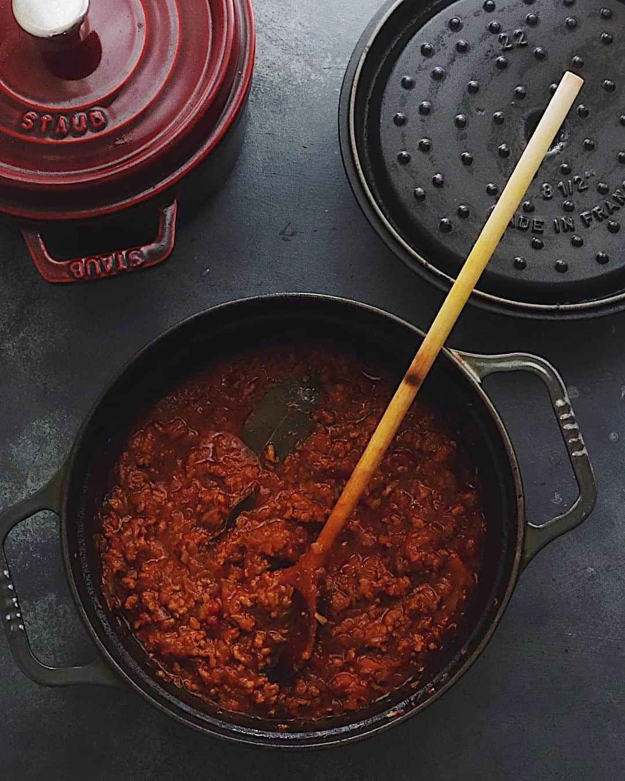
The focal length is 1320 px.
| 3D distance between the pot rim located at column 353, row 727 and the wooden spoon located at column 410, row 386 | 17.8 centimetres |
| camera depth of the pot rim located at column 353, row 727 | 67.3 centimetres |
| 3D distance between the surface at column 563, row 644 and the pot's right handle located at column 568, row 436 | 14.9 centimetres |
